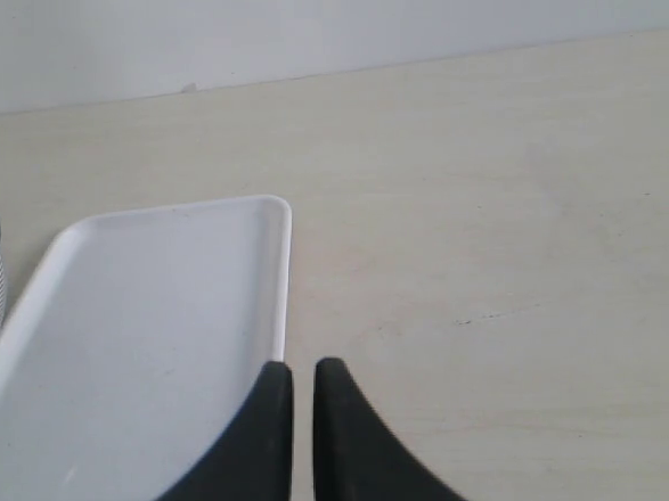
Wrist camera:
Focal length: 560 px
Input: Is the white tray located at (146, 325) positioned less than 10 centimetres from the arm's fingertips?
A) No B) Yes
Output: A)
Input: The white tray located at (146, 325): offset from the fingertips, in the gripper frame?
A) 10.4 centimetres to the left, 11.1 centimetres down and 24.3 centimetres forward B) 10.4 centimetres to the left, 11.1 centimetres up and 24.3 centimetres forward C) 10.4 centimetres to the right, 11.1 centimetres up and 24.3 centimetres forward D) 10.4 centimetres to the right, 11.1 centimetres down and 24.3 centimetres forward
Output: A)
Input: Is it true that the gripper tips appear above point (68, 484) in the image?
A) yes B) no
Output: A)
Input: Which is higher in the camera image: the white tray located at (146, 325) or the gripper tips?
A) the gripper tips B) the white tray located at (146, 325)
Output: B)
